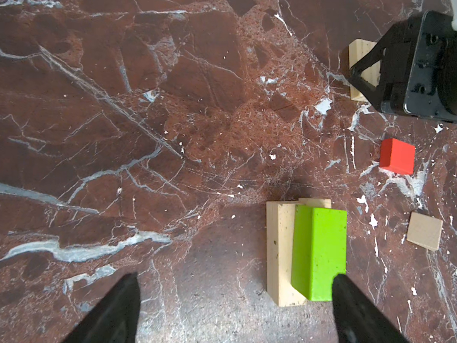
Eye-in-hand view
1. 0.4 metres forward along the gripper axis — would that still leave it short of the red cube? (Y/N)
N
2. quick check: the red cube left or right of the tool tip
right
